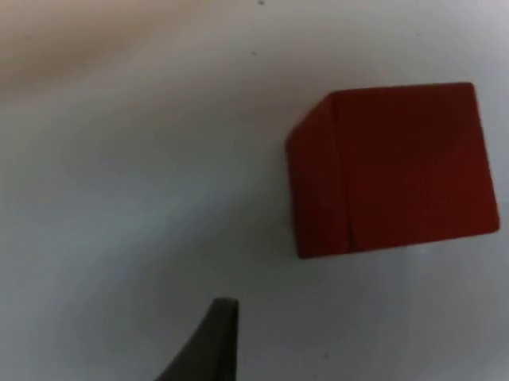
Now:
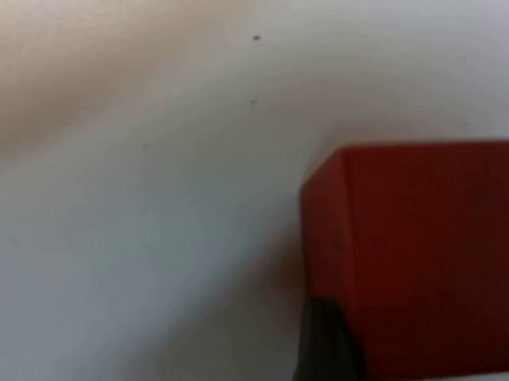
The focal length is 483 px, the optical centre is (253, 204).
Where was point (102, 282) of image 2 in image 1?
[132, 184]
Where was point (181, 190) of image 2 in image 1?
[196, 120]
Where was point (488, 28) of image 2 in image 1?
[436, 19]
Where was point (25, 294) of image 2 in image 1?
[72, 187]
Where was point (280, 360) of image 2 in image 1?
[265, 251]
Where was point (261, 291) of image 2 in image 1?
[253, 201]
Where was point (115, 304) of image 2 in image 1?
[143, 201]
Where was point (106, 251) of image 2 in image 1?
[136, 161]
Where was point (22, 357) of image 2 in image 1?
[69, 234]
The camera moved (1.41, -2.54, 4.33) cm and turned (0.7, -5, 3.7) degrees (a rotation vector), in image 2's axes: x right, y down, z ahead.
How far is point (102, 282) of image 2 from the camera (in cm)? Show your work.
In image 1: (132, 184)
Lens distortion: small
With the camera's turn undone = (132, 184) rotated by (-0.7, 5, -3.7) degrees = (175, 197)
Disparity in y = 197 - 282 = -85 px
Pixels from centre = 197 - 204 = -7 px
Depth = (focal length * move down - pixels from centre * move ahead) / disparity = (483 * (-2.54) - (-7) * 4.33) / (-85) = (-1226.82 - (-30.31)) / (-85) = -1196.51 / (-85) = 14.1 cm
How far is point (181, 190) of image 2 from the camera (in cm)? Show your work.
In image 1: (196, 120)
Lens distortion: small
With the camera's turn undone = (196, 120) rotated by (-0.7, 5, -3.7) degrees = (233, 129)
Disparity in y = 129 - 190 = -61 px
Pixels from centre = 129 - 204 = -75 px
Depth = (focal length * move down - pixels from centre * move ahead) / disparity = (483 * (-2.54) - (-75) * 4.33) / (-61) = (-1226.82 - (-324.75)) / (-61) = -902.07 / (-61) = 14.8 cm
